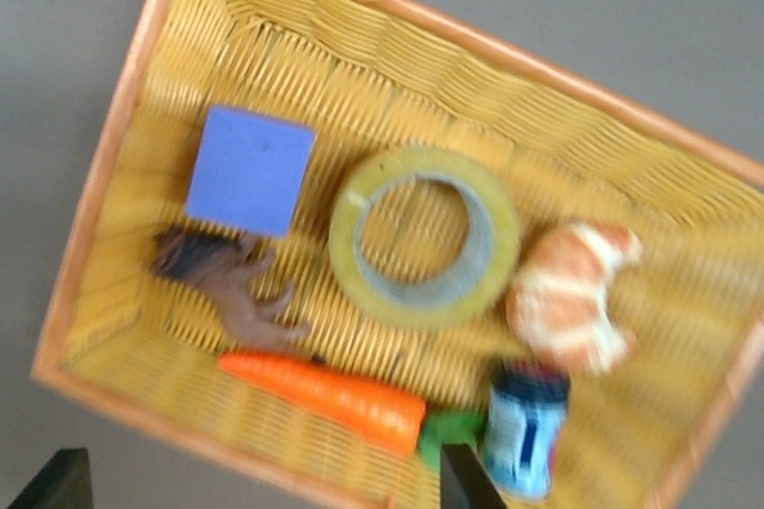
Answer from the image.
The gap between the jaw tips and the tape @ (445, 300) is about twenty-two centimetres.
